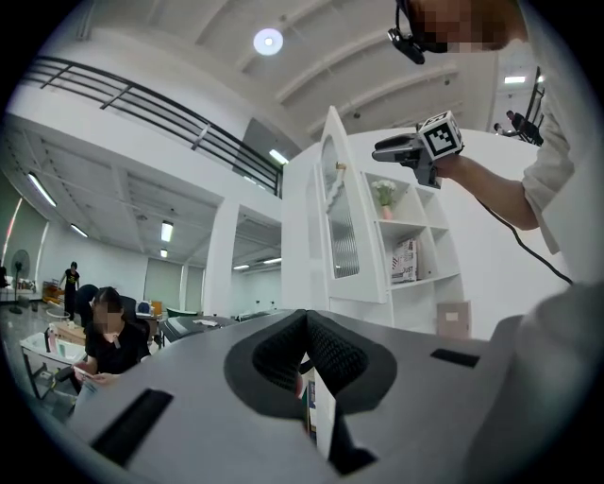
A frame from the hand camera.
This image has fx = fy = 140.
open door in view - yes
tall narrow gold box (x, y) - not in frame
